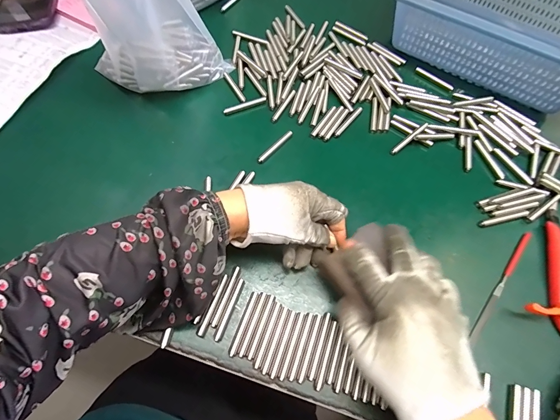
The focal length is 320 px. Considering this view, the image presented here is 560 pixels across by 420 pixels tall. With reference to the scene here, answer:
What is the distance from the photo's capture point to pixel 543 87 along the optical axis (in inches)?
16.32

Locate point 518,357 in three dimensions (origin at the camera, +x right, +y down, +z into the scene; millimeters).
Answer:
(219, 135, 300)

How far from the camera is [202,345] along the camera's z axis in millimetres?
292

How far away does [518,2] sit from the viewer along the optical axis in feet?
1.644

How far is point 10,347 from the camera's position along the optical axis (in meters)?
0.202

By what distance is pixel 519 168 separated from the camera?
395 millimetres

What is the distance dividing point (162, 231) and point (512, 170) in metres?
0.406

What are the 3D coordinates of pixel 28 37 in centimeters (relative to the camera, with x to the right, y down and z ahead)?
(-35.9, -24.6, 45.1)

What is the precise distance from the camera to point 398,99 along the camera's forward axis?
429 millimetres

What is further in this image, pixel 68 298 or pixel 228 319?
pixel 228 319

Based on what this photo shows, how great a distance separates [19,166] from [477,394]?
0.524 metres

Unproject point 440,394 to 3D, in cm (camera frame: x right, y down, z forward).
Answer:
(10.4, 12.0, 21.2)

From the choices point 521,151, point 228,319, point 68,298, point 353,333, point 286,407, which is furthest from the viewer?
point 286,407

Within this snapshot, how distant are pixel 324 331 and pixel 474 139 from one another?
307 millimetres

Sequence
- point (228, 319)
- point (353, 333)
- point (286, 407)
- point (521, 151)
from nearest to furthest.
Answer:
point (353, 333) → point (228, 319) → point (521, 151) → point (286, 407)

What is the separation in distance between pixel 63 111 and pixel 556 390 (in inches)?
23.95

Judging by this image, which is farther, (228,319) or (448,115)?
(448,115)

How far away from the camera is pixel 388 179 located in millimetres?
389

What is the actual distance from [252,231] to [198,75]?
0.258 meters

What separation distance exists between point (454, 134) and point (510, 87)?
0.123m

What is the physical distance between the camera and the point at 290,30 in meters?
0.483

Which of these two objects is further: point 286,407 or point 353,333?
point 286,407

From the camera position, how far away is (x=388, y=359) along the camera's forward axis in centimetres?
22.9
